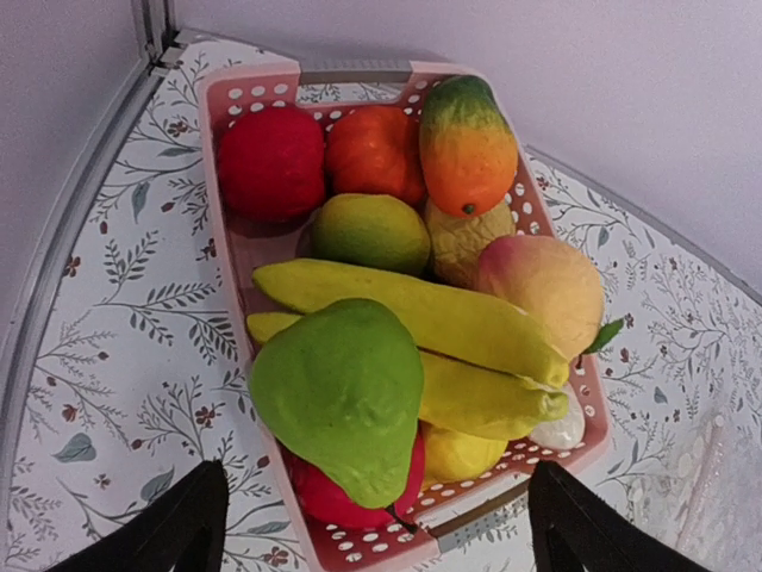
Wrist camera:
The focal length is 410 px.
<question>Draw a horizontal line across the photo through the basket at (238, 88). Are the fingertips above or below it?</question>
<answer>In the photo, the fingertips are below the basket at (238, 88).</answer>
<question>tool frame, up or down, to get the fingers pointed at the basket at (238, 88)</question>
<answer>Shift up.</answer>
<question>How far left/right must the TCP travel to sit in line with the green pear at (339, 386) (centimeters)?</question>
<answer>About 1.3 centimeters to the left.</answer>
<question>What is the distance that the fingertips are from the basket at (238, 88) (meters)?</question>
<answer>0.229 meters from the fingertips.</answer>
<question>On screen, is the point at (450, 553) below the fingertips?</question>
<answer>Yes.</answer>
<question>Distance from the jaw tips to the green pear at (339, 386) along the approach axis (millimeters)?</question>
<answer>Around 43 millimeters to go.</answer>
